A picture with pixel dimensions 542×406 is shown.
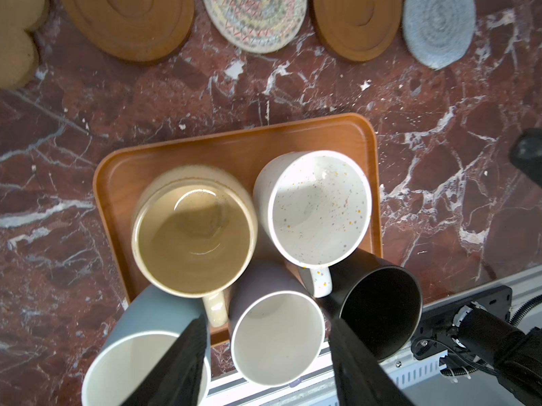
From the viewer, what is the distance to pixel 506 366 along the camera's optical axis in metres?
0.295

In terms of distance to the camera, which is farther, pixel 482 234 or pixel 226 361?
pixel 482 234

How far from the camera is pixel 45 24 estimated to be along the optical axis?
0.636ft

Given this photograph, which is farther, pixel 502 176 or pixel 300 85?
pixel 502 176

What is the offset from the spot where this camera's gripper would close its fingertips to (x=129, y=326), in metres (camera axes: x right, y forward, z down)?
(-0.099, 0.067, 0.032)

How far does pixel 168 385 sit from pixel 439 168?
388mm

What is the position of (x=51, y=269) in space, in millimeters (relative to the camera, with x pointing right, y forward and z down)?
(-220, 226, 63)

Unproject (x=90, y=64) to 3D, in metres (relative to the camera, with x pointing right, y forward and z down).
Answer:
(-0.165, 0.206, -0.119)

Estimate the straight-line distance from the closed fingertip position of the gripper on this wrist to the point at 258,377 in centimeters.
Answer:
14.7

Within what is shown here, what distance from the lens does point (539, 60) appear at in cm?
34.3

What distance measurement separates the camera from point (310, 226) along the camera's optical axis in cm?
26.0

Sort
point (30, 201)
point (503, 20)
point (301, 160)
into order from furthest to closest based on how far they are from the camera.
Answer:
point (503, 20) → point (30, 201) → point (301, 160)

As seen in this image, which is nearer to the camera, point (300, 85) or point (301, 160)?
point (301, 160)

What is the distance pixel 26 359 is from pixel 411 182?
1.611ft

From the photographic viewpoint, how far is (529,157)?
111 millimetres

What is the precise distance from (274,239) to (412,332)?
165 mm

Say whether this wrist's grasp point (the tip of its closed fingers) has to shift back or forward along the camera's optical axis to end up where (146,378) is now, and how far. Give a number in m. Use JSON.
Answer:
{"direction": "back", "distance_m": 0.031}

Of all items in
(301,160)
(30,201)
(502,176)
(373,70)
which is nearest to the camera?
(301,160)

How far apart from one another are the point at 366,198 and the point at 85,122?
0.265m

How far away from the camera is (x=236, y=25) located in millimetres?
226

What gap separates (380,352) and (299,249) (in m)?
0.125

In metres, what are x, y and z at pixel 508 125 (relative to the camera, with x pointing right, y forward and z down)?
(0.357, 0.348, -0.110)

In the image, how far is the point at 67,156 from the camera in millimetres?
214

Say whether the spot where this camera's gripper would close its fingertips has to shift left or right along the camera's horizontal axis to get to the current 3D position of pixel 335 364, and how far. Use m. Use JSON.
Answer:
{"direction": "right", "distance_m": 0.027}

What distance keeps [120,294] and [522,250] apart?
62.1 centimetres

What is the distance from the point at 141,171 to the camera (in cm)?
22.9

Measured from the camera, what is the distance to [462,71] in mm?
311
